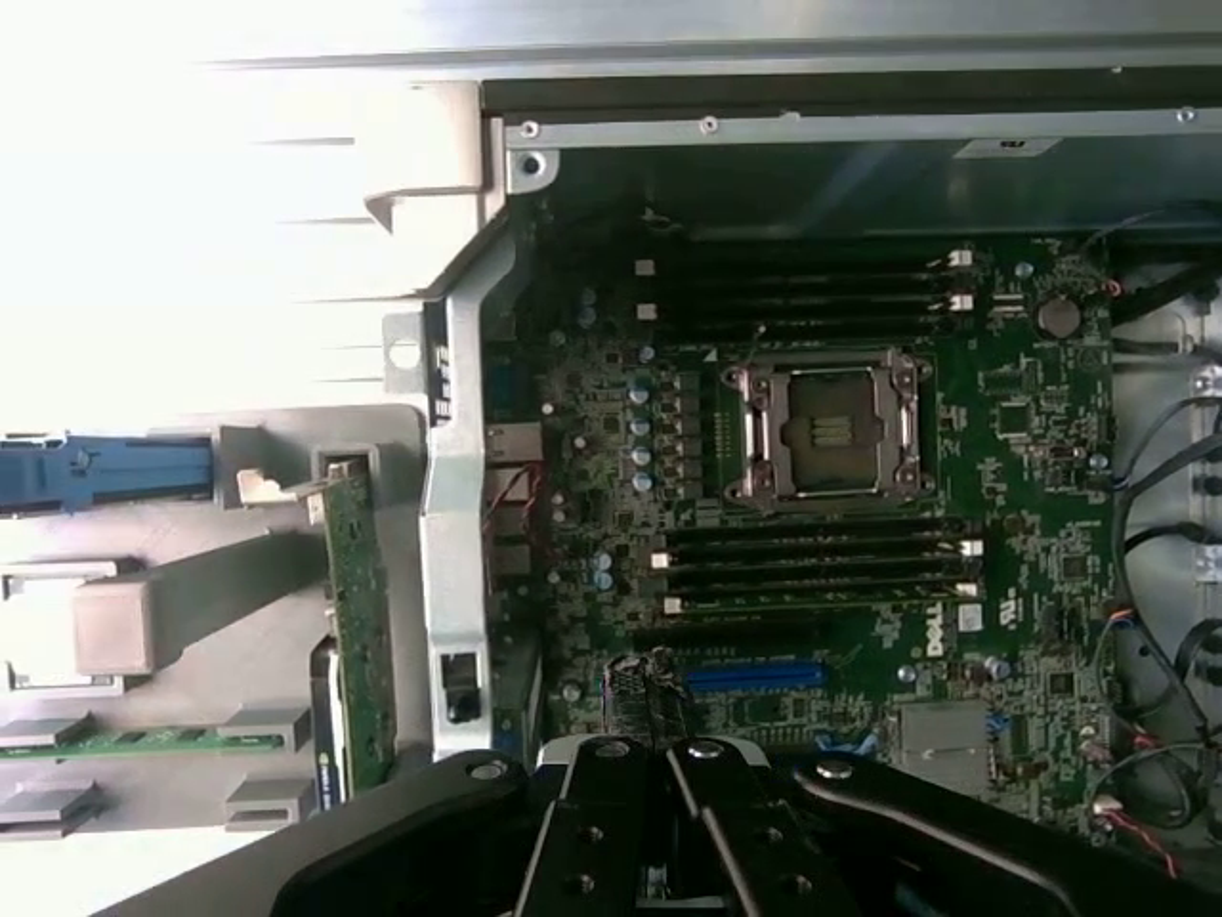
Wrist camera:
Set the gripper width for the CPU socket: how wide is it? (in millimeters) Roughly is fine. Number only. 83
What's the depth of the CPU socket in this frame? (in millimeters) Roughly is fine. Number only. 361
